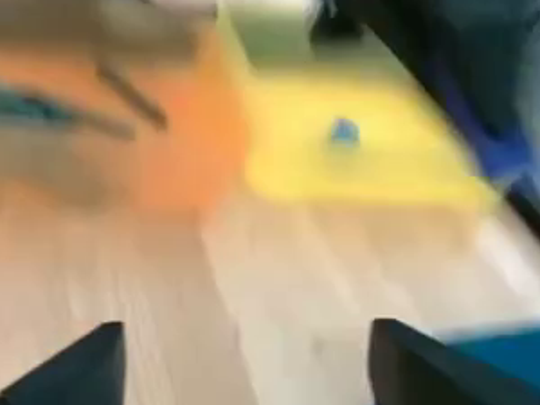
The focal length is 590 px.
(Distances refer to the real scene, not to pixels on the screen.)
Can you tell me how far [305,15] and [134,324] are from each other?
0.362 metres

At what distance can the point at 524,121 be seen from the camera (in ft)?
0.616

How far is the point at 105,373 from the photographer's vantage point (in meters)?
0.083

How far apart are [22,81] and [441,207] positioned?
0.358 meters

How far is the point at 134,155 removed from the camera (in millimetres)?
355

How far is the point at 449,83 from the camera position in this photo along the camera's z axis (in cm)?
19.5

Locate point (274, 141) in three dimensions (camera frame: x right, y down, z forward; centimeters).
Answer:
(0.1, -4.3, 42.3)

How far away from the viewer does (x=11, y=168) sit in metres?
0.333

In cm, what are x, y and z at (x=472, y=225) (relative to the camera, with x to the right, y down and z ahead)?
(16.4, 2.1, 50.7)

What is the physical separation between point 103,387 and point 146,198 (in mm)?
311

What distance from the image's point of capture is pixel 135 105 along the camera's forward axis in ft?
1.548

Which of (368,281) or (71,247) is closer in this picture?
(71,247)

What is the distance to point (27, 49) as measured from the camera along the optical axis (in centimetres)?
47.4

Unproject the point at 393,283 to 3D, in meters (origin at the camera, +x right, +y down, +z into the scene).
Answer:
(0.085, 0.058, 0.424)

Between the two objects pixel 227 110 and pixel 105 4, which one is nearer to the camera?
pixel 227 110

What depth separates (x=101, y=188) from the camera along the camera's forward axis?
365 mm

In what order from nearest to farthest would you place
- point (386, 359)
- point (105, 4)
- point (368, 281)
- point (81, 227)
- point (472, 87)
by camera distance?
1. point (386, 359)
2. point (472, 87)
3. point (81, 227)
4. point (368, 281)
5. point (105, 4)

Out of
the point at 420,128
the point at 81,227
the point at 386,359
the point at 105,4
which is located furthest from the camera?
the point at 420,128

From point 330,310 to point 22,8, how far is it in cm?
33.5

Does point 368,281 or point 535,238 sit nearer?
point 368,281

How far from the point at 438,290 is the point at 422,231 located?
0.199ft

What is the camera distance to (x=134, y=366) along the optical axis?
0.303m

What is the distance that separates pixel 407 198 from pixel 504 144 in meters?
0.306
